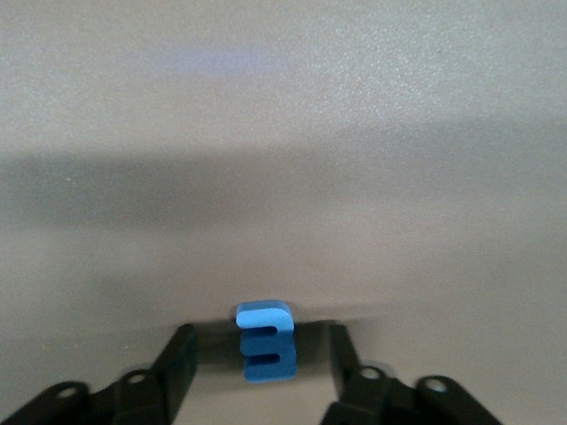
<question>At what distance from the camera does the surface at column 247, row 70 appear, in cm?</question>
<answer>Close to 12.7 cm.</answer>
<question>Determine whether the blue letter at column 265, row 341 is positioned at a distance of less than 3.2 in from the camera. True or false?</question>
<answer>false</answer>
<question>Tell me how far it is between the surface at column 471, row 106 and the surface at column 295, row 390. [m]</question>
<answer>Just about 0.148 m.</answer>
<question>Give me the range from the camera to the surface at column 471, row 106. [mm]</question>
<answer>Close to 135 mm.</answer>
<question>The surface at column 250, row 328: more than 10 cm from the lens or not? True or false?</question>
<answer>true</answer>
